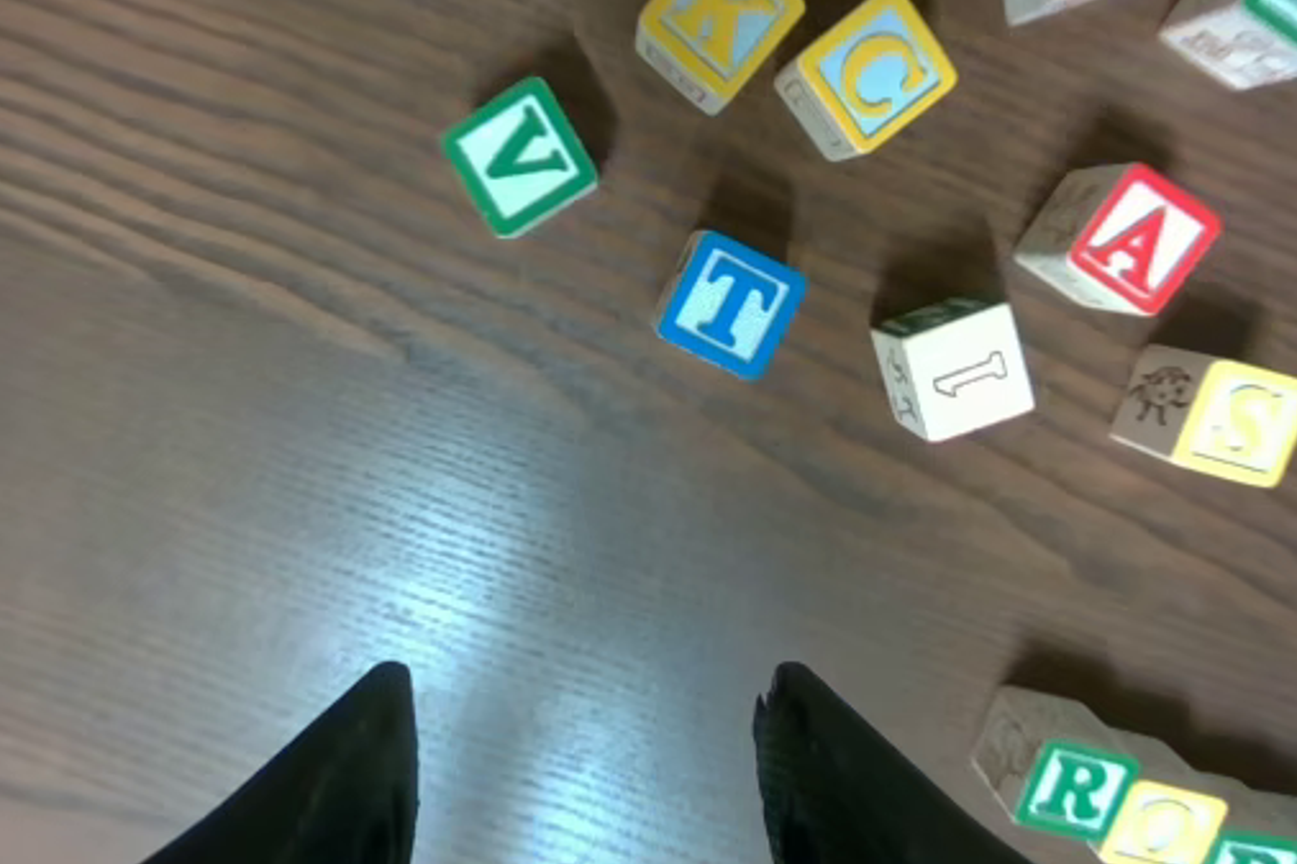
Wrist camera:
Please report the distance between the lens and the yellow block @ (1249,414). 21.9 cm
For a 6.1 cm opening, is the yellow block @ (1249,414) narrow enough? Yes
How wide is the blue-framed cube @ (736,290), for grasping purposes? 3.1 cm
